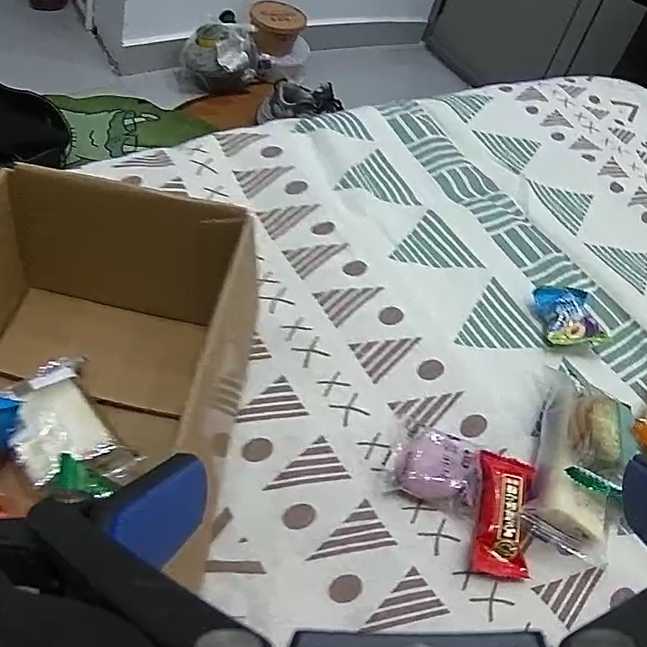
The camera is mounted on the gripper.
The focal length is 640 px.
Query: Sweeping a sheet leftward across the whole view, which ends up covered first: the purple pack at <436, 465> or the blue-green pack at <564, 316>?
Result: the blue-green pack
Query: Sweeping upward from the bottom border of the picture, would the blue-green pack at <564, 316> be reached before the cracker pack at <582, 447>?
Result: no
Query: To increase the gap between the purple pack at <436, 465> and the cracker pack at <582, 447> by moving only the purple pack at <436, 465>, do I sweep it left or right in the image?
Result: left
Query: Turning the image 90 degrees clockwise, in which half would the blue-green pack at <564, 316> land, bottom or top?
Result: bottom
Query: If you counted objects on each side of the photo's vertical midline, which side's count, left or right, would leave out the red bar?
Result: left
